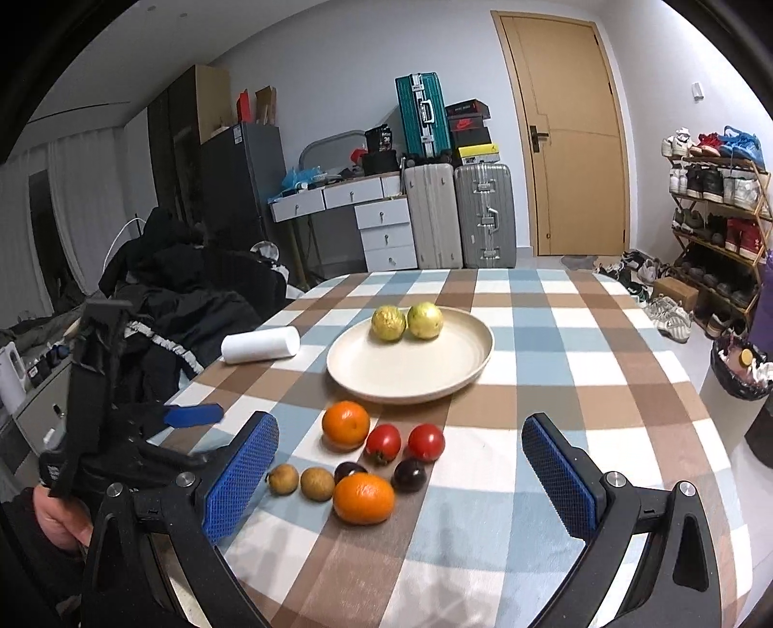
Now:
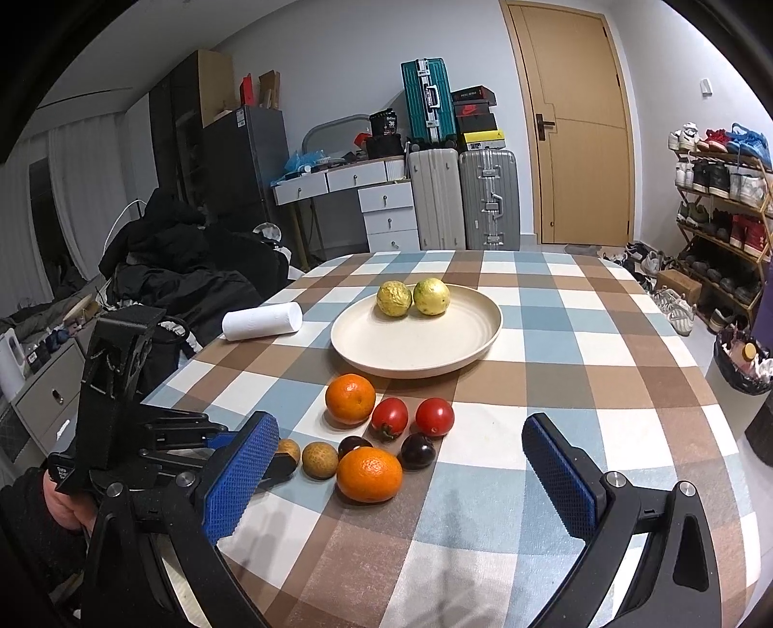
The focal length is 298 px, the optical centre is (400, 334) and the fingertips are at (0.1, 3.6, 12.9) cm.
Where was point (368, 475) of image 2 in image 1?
[362, 499]
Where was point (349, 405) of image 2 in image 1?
[344, 430]
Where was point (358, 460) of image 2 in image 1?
[352, 485]
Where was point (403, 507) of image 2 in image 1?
[396, 528]
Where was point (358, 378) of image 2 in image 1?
[353, 405]
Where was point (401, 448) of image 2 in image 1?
[394, 472]
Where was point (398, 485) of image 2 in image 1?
[391, 507]
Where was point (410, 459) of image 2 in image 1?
[403, 482]
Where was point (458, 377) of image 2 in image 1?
[449, 401]
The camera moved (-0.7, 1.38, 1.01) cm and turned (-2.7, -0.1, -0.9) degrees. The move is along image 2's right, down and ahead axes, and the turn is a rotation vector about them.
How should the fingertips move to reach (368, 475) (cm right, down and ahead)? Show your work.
In image 1: (362, 499)
Lens distortion: too large to triangulate
Depth ≈ 17.8 cm
Right of the camera ≈ -2.1 cm
Down from the camera ≈ 9.2 cm
From the fingertips = (right, down, depth) - fingertips = (-2.1, 9.2, 17.8) - (0.1, 3.6, 12.9) = (-2.2, 5.6, 4.9) cm
Between the fingers? no
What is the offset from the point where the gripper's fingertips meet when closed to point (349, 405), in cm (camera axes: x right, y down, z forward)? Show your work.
In image 1: (344, 430)
Lens distortion: too large to triangulate
Depth ≈ 25.1 cm
Right of the camera ≈ -4.5 cm
Down from the camera ≈ 6.1 cm
From the fingertips = (right, down, depth) - fingertips = (-4.5, 6.1, 25.1) - (0.1, 3.6, 12.9) = (-4.6, 2.5, 12.2) cm
Between the fingers? no
